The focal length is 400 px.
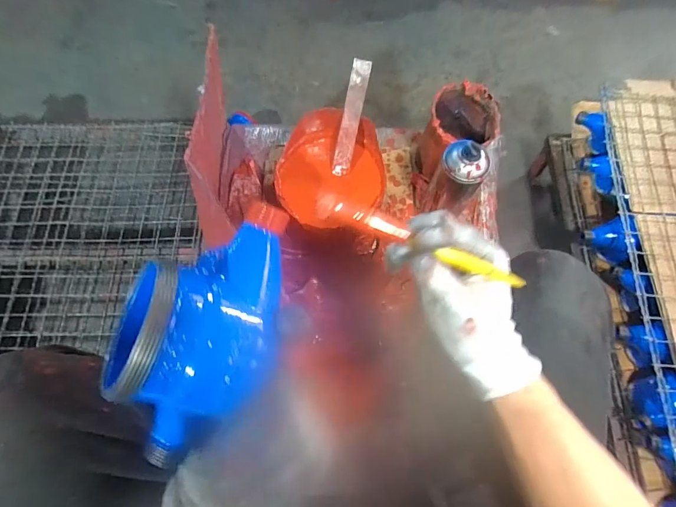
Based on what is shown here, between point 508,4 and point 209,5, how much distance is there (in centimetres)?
84.4

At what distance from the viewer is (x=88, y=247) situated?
75.8 centimetres

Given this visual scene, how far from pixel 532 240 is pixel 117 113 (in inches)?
41.70

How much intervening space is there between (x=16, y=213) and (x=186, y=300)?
798mm

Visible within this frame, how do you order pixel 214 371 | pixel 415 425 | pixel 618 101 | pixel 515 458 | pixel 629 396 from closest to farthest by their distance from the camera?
pixel 214 371
pixel 515 458
pixel 415 425
pixel 629 396
pixel 618 101

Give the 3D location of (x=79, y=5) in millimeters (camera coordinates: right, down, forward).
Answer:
(-735, -705, 1135)

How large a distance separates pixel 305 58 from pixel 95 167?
593 mm

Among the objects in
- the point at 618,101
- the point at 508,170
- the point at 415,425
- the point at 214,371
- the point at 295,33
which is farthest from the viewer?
the point at 295,33

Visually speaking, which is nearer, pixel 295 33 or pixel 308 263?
pixel 308 263

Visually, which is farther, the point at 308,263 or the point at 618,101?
the point at 618,101

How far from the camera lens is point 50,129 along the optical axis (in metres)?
0.820

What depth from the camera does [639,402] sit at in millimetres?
621

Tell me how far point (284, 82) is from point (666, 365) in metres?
0.986

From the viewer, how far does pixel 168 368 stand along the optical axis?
7.70 inches

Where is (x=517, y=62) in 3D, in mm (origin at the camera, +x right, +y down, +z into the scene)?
(494, -528, 1102)

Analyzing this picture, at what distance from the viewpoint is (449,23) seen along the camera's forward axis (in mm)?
1103

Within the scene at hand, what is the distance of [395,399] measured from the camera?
45.4 centimetres

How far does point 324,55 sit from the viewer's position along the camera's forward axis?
1.075 metres

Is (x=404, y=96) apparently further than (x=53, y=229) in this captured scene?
Yes

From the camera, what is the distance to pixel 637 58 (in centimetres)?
102.2

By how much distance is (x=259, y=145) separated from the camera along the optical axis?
0.699 meters

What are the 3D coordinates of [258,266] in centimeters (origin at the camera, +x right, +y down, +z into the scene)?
(-4.7, 0.8, 23.8)

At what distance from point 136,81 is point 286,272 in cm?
73.6
